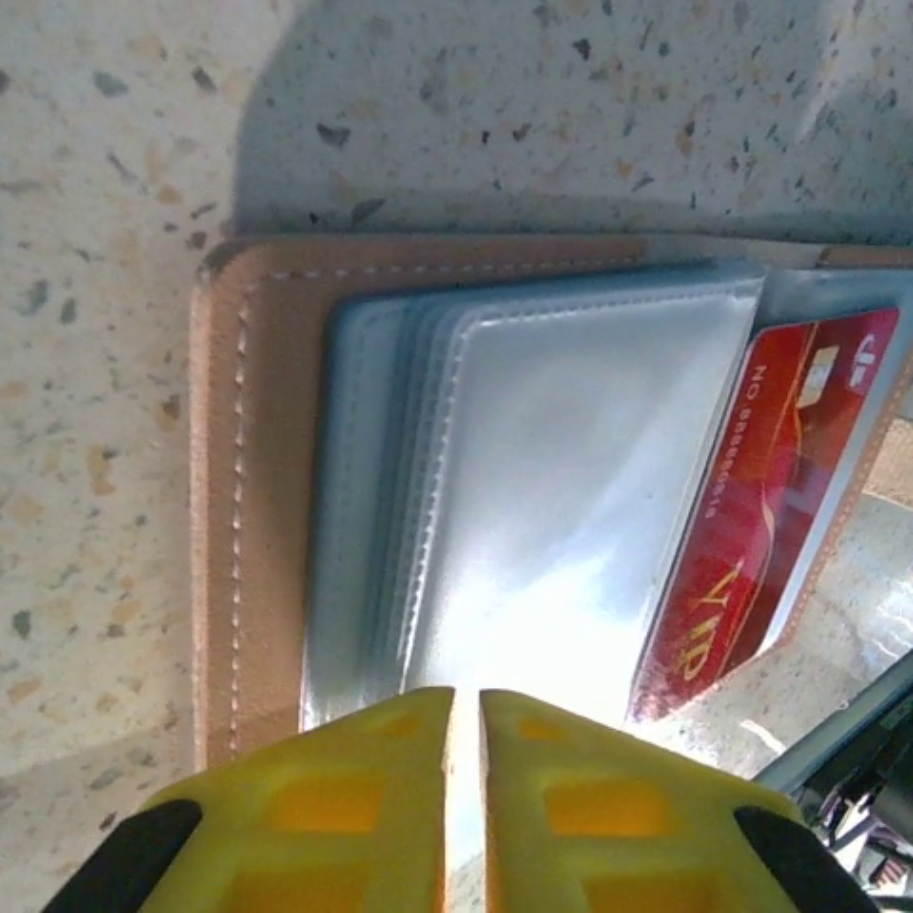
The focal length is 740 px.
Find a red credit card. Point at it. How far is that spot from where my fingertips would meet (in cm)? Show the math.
Where the fingertips would meet: at (466, 727), depth ≈ 9.3 cm
Red credit card: at (809, 371), depth ≈ 12.5 cm
Ahead = object depth - fingertip depth = 12.5 - 9.3 = 3.2 cm
Right of the fingertips ≈ 5.9 cm
Down from the fingertips ≈ -4.8 cm
Distance = √(ahead² + right² + down²) = √(3.2² + 5.9² + (-4.8)²) = 8.3 cm
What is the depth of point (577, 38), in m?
0.077
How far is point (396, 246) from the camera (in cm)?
6.9
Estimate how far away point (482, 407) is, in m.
0.075
